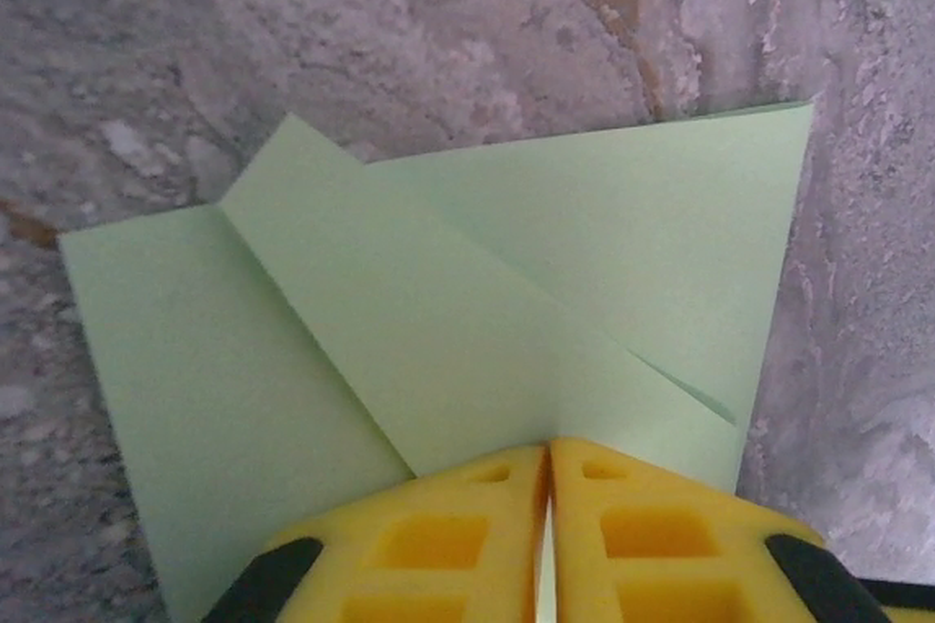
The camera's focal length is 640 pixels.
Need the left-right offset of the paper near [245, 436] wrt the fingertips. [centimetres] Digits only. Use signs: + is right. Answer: -2.9
